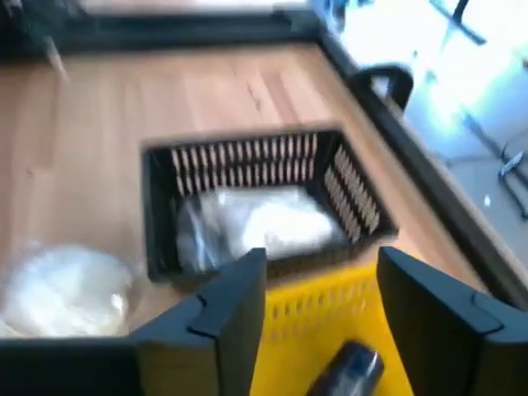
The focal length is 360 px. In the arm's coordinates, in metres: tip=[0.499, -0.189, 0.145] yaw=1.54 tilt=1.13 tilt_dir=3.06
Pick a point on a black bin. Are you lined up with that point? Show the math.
Black bin: pixel (305, 158)
Going straight down, the gripper lands at: (286, 392)
Offset right in the image ≈ 0.010 m
Offset up in the image ≈ 0.171 m
Image right, in the arm's axes = (cos(yaw), sin(yaw)) = (cos(1.54), sin(1.54)) = (0.031, 1.000)
Image up, in the arm's axes = (-sin(yaw), cos(yaw)) = (-1.000, 0.031)
Move = offset right * image right + offset up * image up = 0.010 * (0.031, 1.000) + 0.171 * (-1.000, 0.031) = (-0.171, 0.015) m
Target = tip + move = (0.499, -0.189) + (-0.171, 0.015) = (0.328, -0.174) m
Distance to move = sqrt((-0.171)^2 + 0.015^2) = 0.172 m
Lined up (within 0.02 m)? 0.172 >= 0.02, so no
